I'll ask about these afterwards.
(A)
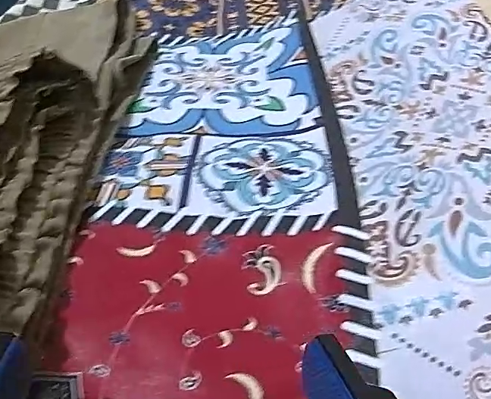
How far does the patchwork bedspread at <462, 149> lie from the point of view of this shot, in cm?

17.8 cm

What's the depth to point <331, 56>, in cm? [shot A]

26.4 cm

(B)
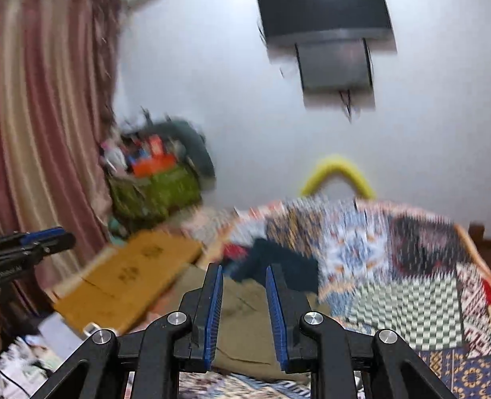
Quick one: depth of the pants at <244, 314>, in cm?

42.3 cm

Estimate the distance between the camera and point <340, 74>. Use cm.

112.5 cm

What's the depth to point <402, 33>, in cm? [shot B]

91.6 cm

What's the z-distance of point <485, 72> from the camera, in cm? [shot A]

19.4 cm

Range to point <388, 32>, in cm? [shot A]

24.5 cm

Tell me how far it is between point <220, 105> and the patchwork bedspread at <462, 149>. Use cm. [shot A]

14.4 cm

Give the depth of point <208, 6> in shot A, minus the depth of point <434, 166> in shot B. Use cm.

-75.0 cm

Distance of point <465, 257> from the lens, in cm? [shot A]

14.7 cm

